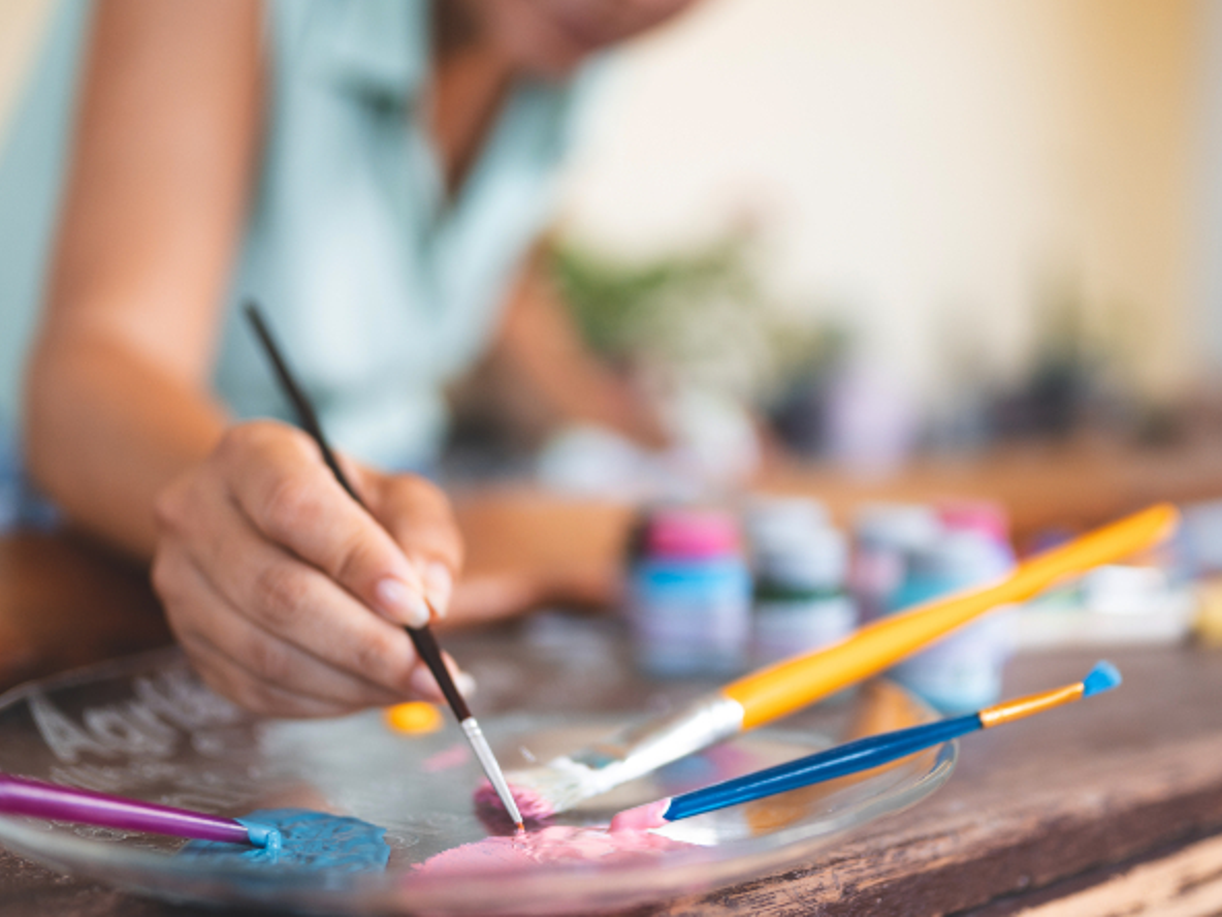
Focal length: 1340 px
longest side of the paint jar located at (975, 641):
7cm.
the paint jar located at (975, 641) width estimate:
4cm.
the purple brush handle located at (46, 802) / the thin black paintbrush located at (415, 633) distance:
10cm.
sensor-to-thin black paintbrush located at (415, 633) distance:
34cm.
